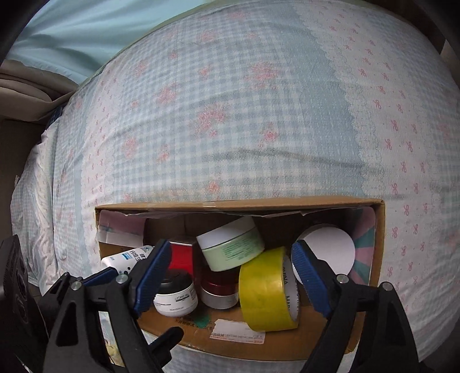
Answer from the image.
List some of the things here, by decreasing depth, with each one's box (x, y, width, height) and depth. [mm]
1. cardboard box: [96, 196, 289, 165]; 252 mm
2. red box: [168, 236, 34, 49]; 206 mm
3. jar with red lid: [200, 267, 39, 43]; 187 mm
4. white round lid: [196, 216, 60, 34]; 174 mm
5. white plastic bottle: [101, 245, 52, 29]; 166 mm
6. white jar with black lid: [154, 269, 44, 48]; 159 mm
7. white round lid: [299, 227, 56, 48]; 144 mm
8. yellow tape roll: [239, 247, 60, 84]; 131 mm

